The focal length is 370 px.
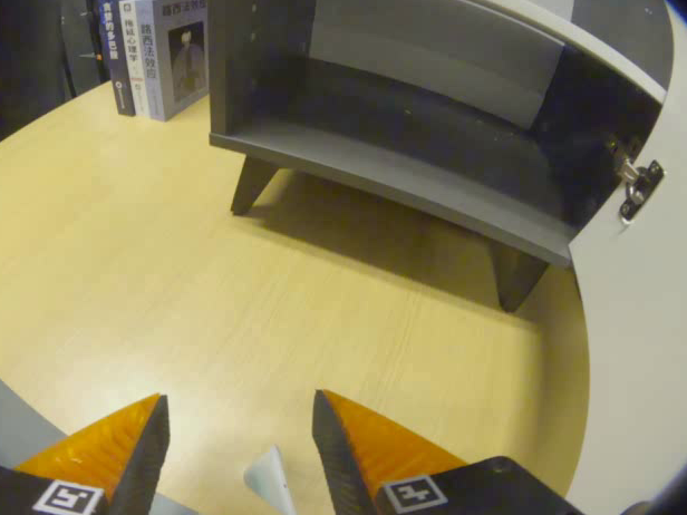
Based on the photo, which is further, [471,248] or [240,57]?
[471,248]

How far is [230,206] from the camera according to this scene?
0.379 metres

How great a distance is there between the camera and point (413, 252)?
1.280 ft

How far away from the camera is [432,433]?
27.0 centimetres

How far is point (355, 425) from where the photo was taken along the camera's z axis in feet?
0.381

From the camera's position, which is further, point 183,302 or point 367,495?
point 183,302

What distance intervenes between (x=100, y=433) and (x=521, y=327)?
0.388m

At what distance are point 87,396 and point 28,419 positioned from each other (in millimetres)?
929

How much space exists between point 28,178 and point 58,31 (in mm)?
555

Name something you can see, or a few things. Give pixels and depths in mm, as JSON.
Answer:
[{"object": "pale wooden bench", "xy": [145, 292], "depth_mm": 289}, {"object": "dark grey cabinet", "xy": [390, 169], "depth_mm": 293}]

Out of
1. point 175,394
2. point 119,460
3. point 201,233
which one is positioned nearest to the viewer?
point 119,460

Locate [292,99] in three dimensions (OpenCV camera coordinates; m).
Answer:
(-0.043, -0.188, 0.347)

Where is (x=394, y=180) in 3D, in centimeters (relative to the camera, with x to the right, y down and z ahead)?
(4.2, -6.9, 28.4)

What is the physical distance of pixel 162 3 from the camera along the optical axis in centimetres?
32.3

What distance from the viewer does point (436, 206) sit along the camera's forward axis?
0.279m

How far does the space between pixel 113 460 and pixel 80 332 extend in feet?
0.772

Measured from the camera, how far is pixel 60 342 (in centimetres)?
23.5

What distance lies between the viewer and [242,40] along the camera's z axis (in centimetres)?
23.3
